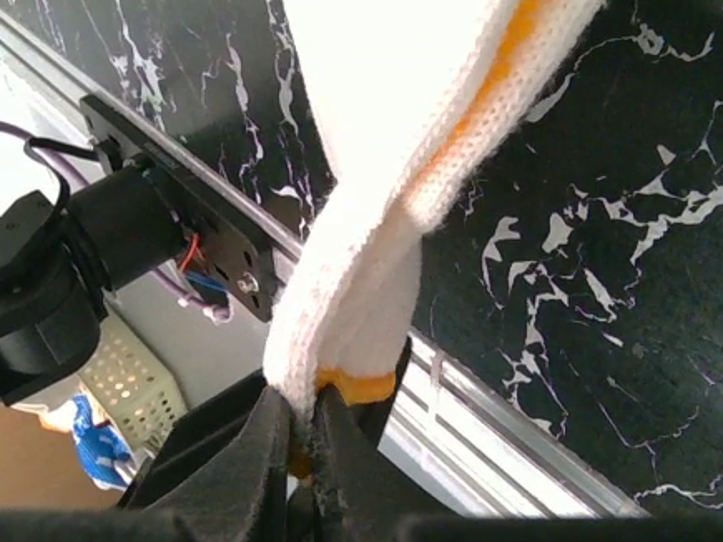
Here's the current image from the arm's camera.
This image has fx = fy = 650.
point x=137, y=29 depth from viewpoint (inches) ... 13.1
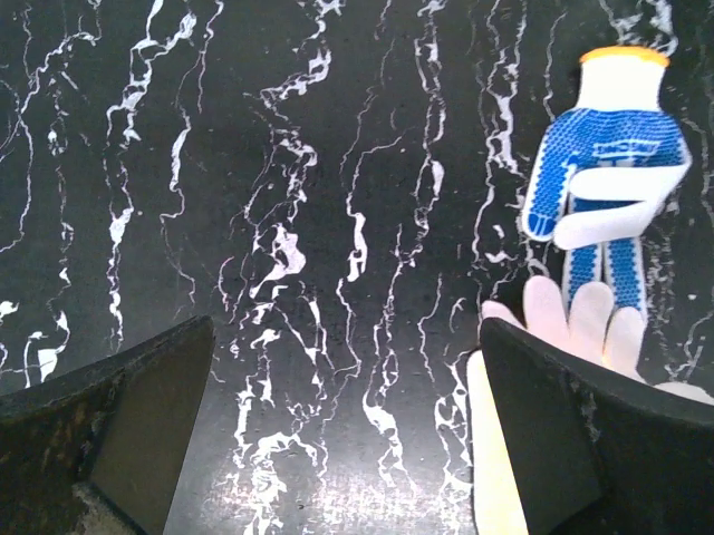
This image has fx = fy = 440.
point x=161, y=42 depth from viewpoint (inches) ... 13.2
